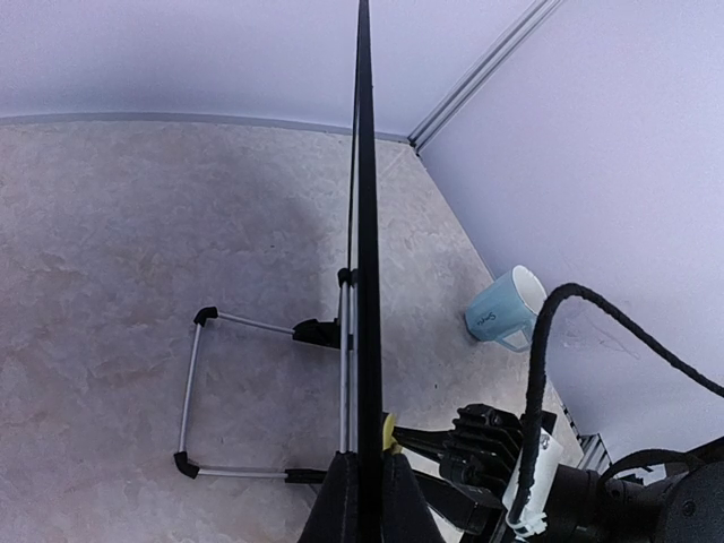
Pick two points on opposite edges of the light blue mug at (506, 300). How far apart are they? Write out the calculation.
True span ≈ 11.7 cm
Endpoints: (493, 341), (518, 265)
Span in the image = √((518 - 493)² + (341 - 265)²) = 80 px
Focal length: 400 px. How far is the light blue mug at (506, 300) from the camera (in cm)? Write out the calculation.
Depth = focal length × true span / span in the image = 400 × 11.7 / 80 = 58.5 cm
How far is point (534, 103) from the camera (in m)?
0.671
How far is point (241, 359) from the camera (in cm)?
36.8
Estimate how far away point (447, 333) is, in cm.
55.7
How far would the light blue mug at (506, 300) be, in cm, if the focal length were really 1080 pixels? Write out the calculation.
Depth = focal length × true span / span in the image = 1080 × 11.7 / 80 = 157.9 cm
